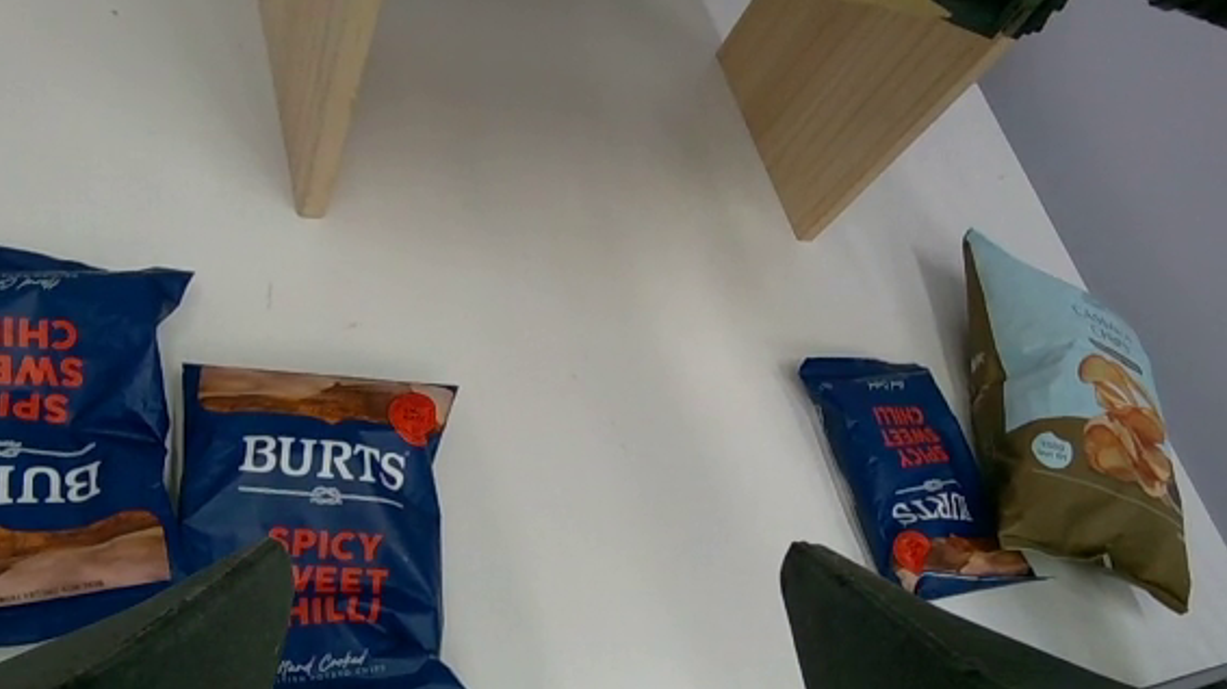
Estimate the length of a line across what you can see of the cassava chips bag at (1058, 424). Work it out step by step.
Physical size ≈ 13.8 cm
Opposite edges: (976, 440), (1157, 407)
Apparent size = √((1157 − 976)² + (440 − 407)²) = 184 px
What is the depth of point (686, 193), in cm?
63.5
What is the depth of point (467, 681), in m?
0.413
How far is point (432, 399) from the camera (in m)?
0.435
